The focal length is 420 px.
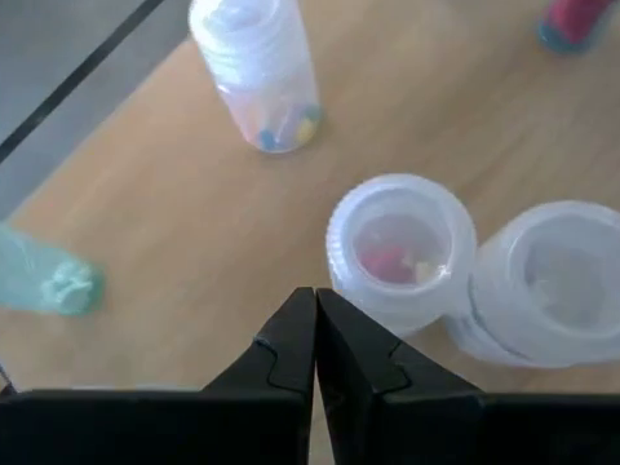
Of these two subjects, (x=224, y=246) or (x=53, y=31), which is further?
(x=53, y=31)

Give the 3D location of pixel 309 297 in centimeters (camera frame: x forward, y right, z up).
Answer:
(9.8, 0.0, -1.5)

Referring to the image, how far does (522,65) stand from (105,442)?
0.593 ft

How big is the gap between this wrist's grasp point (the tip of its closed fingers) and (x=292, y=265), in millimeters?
44

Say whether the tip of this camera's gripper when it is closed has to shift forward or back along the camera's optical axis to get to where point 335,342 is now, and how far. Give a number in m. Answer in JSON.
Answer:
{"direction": "back", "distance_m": 0.028}

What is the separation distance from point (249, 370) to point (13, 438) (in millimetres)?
34

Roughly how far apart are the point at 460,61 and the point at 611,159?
6.4 cm

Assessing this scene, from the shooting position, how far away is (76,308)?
0.154 metres

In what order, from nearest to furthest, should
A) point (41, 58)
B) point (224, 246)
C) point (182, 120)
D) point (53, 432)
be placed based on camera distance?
1. point (53, 432)
2. point (224, 246)
3. point (182, 120)
4. point (41, 58)

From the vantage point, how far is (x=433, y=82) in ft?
0.548

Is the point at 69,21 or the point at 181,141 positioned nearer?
the point at 181,141

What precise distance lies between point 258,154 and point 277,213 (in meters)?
0.027

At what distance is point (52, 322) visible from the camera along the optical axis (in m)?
0.160

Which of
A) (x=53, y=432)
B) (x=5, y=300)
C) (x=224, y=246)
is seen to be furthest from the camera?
(x=224, y=246)

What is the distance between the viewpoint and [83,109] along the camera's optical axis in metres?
1.513

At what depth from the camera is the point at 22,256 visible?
4.90 inches

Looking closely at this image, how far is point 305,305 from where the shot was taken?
93 mm

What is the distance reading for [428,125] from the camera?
16.2 cm

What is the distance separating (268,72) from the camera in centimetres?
12.8

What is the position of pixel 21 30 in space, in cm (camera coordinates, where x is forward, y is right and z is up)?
(169.1, -122.7, 86.1)

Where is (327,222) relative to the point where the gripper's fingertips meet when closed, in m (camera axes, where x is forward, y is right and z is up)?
(0.046, 0.003, 0.024)

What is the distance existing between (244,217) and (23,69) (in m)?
1.969

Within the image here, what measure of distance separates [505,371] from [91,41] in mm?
1915

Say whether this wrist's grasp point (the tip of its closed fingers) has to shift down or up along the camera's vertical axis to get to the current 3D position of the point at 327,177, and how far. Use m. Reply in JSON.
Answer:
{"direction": "up", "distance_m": 0.041}

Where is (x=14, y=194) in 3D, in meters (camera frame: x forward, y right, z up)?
(1.451, -1.078, 0.140)

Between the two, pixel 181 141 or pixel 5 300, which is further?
pixel 181 141

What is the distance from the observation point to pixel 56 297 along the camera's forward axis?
0.144 metres
